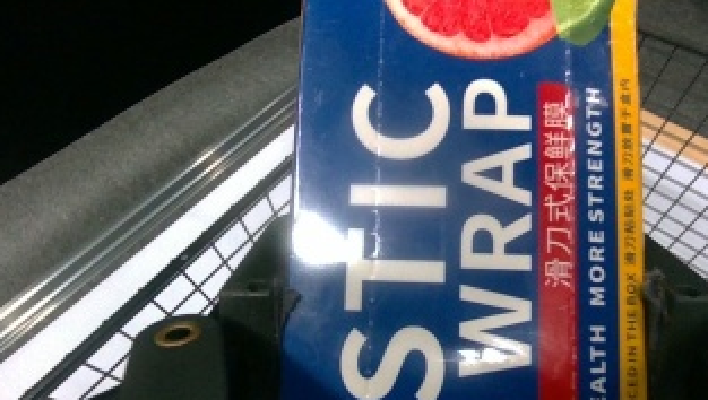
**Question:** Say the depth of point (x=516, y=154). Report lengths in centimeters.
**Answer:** Close to 6.3 centimeters.

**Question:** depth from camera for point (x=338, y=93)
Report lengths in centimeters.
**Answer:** The depth is 6.6 centimeters.

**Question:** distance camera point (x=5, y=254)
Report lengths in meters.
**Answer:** About 1.114 meters from the camera.

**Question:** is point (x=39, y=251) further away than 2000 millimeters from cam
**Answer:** No.

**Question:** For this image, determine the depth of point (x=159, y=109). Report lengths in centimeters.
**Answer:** Estimated at 132.7 centimeters.

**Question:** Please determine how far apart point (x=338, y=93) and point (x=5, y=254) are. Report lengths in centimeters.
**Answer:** I'd say 129.0 centimeters.

